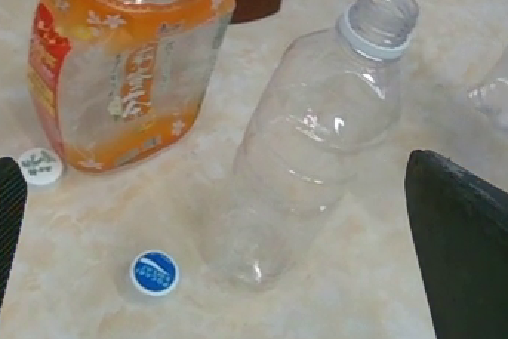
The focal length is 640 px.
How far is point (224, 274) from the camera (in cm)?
39.6
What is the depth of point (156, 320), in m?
0.367
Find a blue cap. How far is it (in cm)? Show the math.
Location: (156, 271)
Edges: (131, 273), (178, 273)
Size in the image = 178 - 131 = 47 px
Actual size ≈ 2.8 cm
Depth = focal length × actual size / size in the image = 640 × 2.8 / 47 = 38.1 cm
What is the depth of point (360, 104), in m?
0.285
